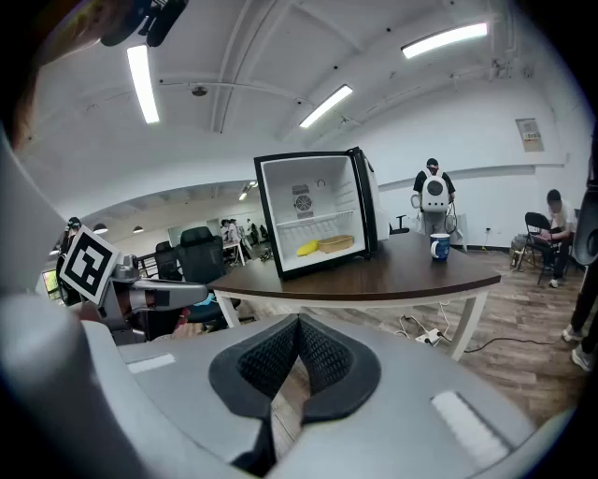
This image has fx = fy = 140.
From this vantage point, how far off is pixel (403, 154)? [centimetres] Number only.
238
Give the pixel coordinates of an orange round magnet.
Not visible
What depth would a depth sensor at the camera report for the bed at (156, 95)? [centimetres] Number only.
Bed not visible
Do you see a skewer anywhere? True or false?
False
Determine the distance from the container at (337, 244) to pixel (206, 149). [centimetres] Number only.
381
